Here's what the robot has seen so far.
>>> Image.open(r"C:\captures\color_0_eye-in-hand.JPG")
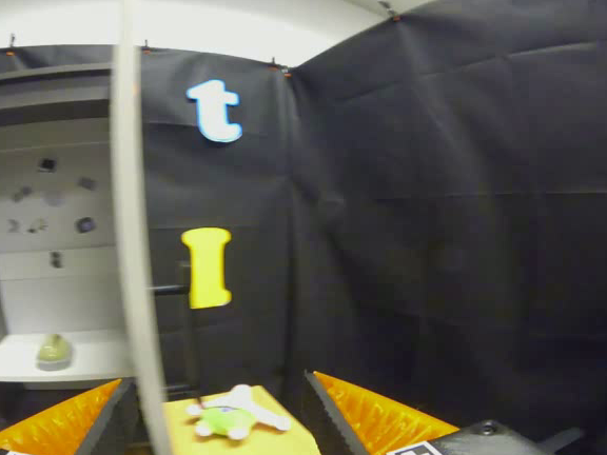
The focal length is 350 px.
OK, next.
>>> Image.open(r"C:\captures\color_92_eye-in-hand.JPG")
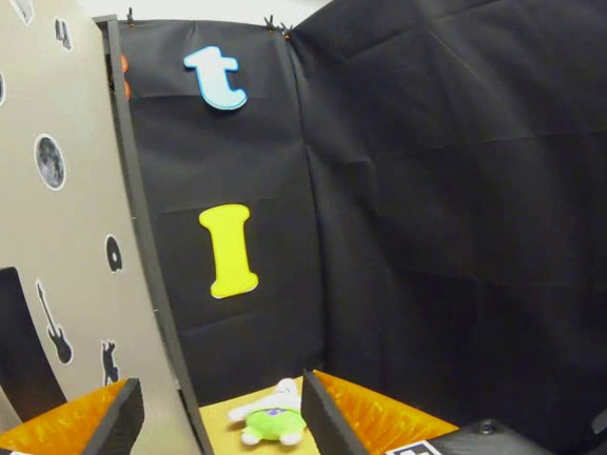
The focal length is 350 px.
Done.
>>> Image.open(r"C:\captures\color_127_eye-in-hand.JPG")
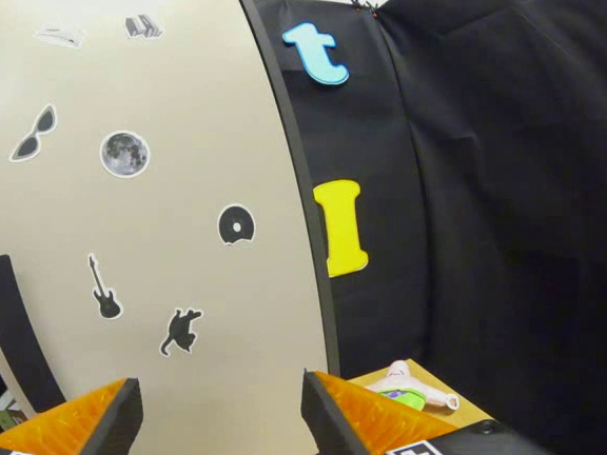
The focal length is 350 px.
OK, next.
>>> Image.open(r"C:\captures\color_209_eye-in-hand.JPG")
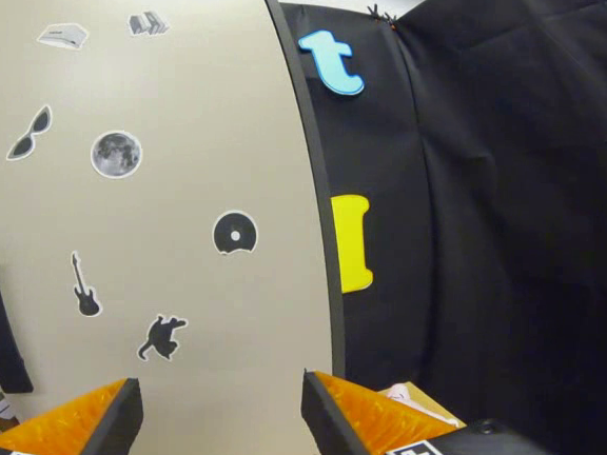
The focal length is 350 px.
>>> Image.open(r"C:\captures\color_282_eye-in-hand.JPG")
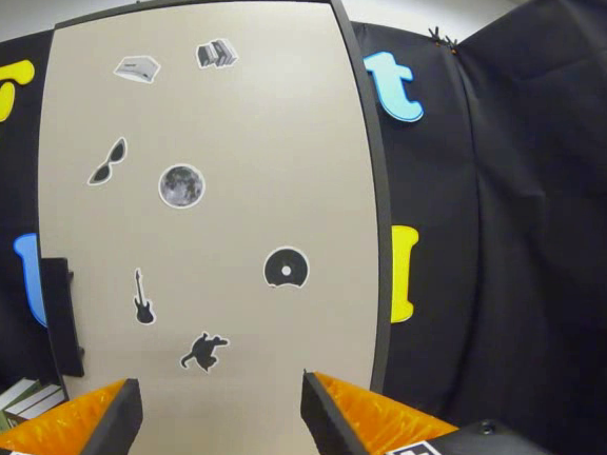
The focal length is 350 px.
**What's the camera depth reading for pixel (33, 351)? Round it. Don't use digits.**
sixty-three centimetres

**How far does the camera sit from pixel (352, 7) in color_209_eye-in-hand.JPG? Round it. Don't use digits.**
one hundred nine centimetres

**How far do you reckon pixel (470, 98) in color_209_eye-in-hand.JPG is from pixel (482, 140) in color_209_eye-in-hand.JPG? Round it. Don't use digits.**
fifteen centimetres

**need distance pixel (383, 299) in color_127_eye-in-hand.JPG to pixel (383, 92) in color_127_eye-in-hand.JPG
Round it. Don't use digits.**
eighty-two centimetres

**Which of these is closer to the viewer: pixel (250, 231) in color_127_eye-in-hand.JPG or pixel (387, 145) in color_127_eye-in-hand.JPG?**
pixel (250, 231) in color_127_eye-in-hand.JPG

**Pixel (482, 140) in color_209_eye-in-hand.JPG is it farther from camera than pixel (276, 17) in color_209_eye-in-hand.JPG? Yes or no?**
yes

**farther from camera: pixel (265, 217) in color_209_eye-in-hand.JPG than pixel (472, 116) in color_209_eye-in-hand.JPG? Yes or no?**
no

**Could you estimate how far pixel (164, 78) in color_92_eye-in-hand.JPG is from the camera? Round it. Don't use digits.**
ninety-two centimetres

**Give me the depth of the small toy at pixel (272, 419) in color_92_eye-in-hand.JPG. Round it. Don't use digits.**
sixty-one centimetres

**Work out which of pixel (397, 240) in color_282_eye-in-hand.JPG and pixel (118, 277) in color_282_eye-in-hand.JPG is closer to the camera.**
pixel (118, 277) in color_282_eye-in-hand.JPG

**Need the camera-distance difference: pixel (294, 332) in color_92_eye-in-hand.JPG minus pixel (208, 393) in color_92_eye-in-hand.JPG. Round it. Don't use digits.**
nineteen centimetres

